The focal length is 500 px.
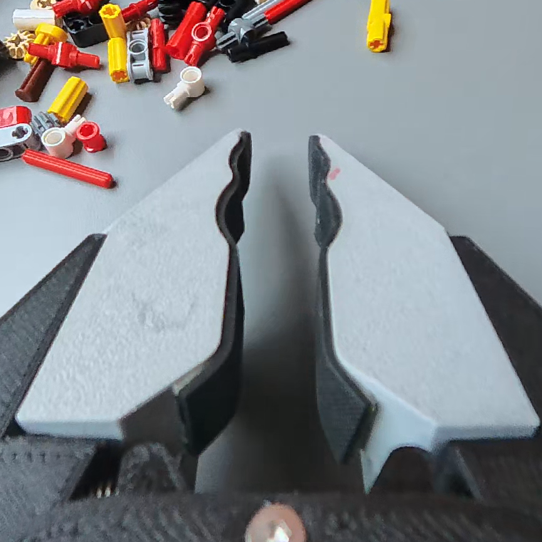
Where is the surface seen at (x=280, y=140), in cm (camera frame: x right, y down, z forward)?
(0.3, -4.7, 16.8)

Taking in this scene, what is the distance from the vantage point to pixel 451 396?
70 millimetres

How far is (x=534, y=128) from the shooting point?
0.549 ft

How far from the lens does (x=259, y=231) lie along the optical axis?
0.514ft

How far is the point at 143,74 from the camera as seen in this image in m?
0.17

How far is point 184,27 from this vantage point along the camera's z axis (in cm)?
17.6

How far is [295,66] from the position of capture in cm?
17.8

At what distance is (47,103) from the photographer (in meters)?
0.17

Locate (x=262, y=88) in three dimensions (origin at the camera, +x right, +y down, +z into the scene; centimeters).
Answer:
(-0.3, -6.8, 17.5)

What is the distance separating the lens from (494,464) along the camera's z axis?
0.211 feet

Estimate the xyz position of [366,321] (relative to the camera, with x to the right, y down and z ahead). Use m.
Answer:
(0.015, 0.007, 0.080)

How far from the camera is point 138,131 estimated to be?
0.17 m
